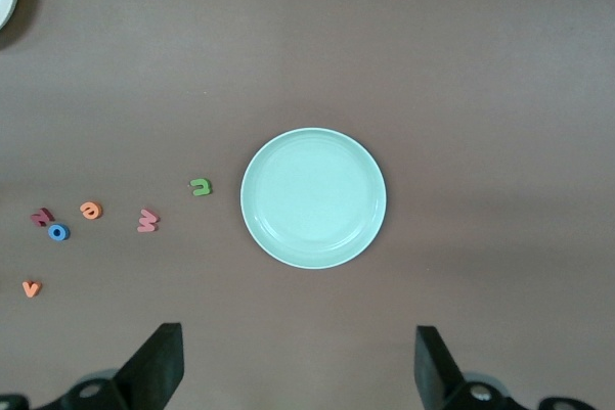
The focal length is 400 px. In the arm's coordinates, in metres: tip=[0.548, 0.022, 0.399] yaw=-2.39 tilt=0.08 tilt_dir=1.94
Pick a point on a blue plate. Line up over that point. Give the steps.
Blue plate: at (313, 188)
Spot straight below the gripper: (327, 179)
Error right in the picture ~ -0.019 m
Error up in the picture ~ -0.014 m
Picture right, in the arm's axes = (cos(yaw), sin(yaw)) = (cos(-2.39), sin(-2.39)) = (-0.731, -0.683)
Picture up, in the arm's axes = (-sin(yaw), cos(yaw)) = (0.683, -0.731)
Move = error right * picture right + error up * picture up = -0.019 * (-0.731, -0.683) + (-0.014) * (0.683, -0.731) = (0.004, 0.023) m
New position = tip + move = (0.548, 0.022) + (0.004, 0.023) = (0.552, 0.045) m
Distance to move = sqrt(0.004**2 + 0.023**2) = 0.023 m
Already lined up (within 0.02 m)? 0.023 >= 0.02, so no
